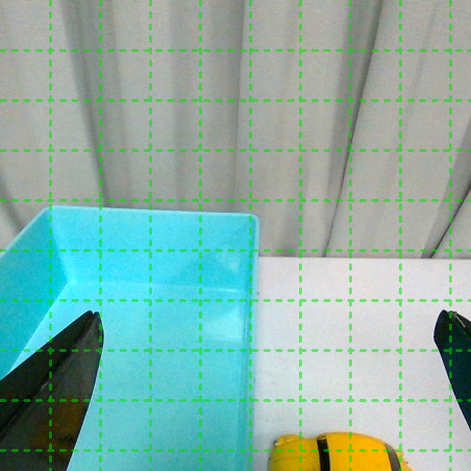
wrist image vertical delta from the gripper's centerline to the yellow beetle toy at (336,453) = down by 8 inches
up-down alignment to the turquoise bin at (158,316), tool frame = down by 10 inches
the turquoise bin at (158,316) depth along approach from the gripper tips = 11 inches
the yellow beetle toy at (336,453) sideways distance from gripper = right by 3 inches
